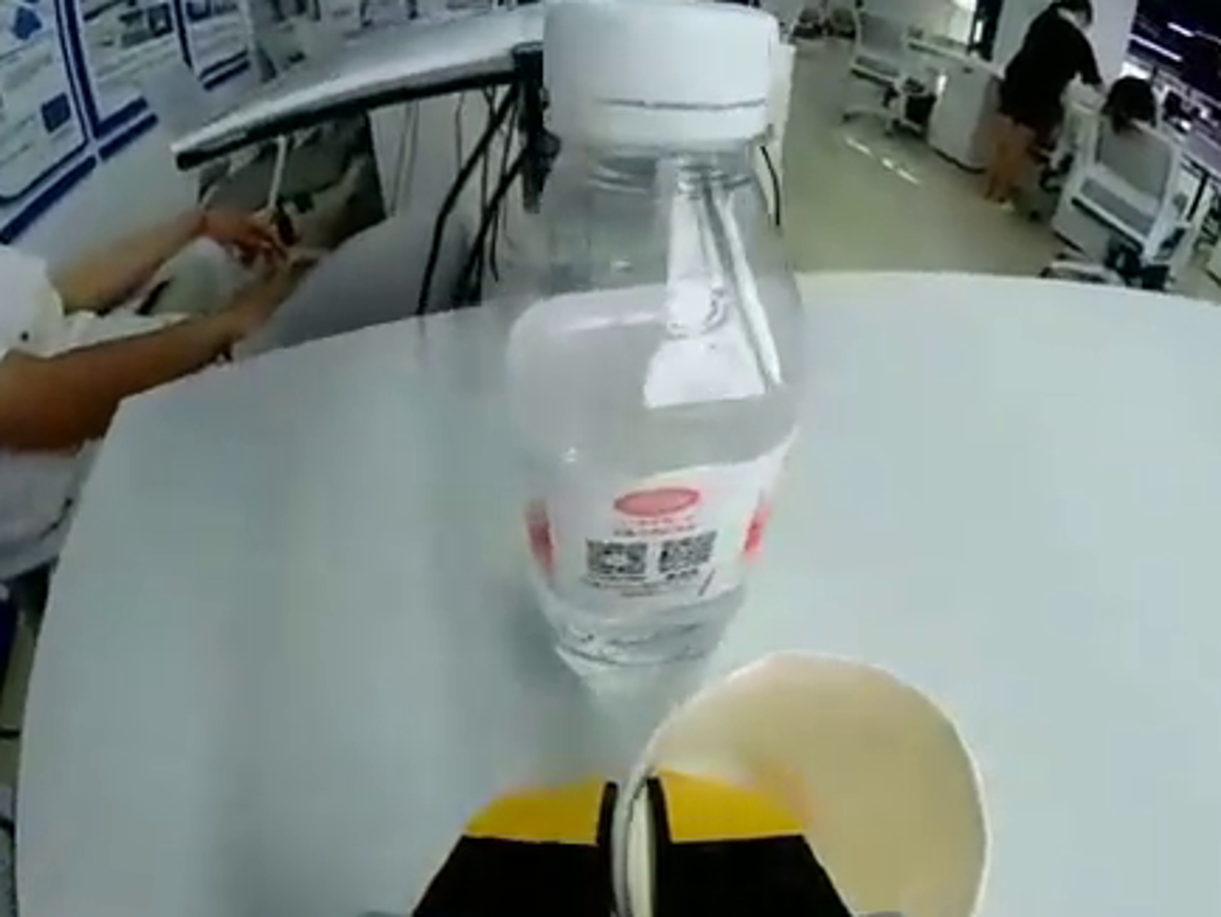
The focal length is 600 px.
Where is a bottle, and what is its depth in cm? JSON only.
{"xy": [654, 344], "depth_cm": 8.0}
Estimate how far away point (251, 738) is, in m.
0.164
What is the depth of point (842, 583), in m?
0.206
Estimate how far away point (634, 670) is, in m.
0.166
